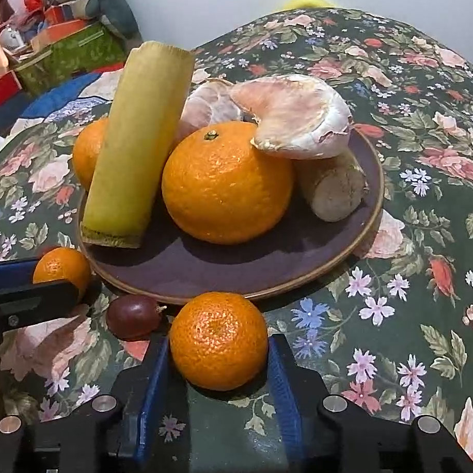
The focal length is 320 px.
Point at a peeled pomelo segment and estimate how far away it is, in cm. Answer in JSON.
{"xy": [303, 118], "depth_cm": 12.0}
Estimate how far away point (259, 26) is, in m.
0.45
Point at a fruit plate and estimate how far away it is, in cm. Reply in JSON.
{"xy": [172, 267], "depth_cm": 16.9}
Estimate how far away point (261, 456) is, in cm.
10.1
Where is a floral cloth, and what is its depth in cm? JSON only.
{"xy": [470, 319], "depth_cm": 12.2}
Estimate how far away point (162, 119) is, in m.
0.14
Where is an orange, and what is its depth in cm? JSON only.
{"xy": [226, 190], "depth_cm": 13.5}
